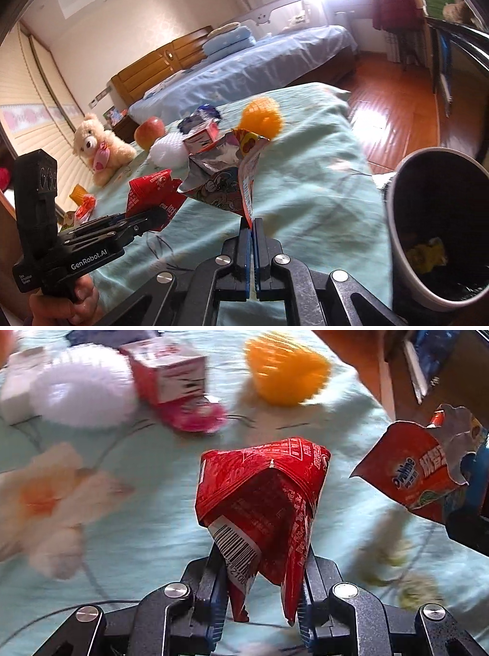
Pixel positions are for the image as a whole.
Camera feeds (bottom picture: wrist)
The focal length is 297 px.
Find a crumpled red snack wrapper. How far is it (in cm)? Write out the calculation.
Position in the image: (261, 497)
Endpoints: (198, 520), (310, 535)
Apparent size = √((310 − 198)² + (535 − 520)²) = 113 px
Physical size ≈ 3.7 cm
Distance = focal length × physical size ÷ apparent size = 297 × 3.7 ÷ 113 = 9.7 cm
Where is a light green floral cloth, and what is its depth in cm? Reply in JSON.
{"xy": [33, 530], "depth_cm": 13.9}
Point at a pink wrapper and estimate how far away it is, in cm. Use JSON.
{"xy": [194, 415], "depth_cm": 21.4}
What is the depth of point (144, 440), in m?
0.205
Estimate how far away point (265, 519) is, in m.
0.093
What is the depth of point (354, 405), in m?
0.279
